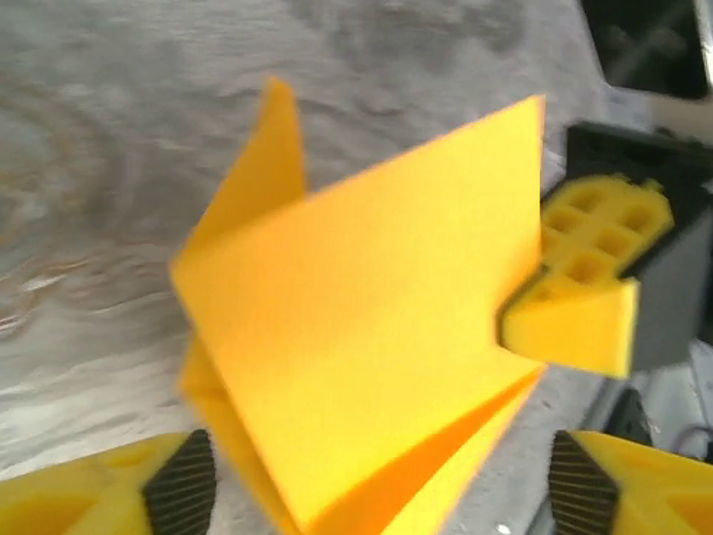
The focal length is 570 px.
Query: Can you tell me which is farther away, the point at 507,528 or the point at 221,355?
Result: the point at 507,528
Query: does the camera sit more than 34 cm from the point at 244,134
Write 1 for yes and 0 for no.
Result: 0
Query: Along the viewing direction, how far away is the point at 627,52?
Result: ~17.4 cm
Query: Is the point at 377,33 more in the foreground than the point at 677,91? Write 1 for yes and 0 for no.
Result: 0
